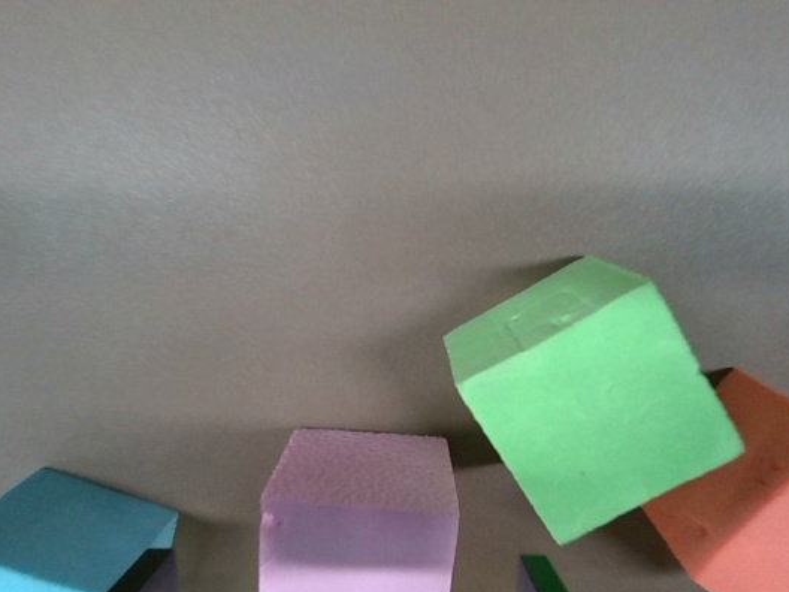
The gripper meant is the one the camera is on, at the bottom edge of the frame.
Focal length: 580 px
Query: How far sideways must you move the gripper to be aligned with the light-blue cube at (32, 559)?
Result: Close to 10.8 centimeters left.
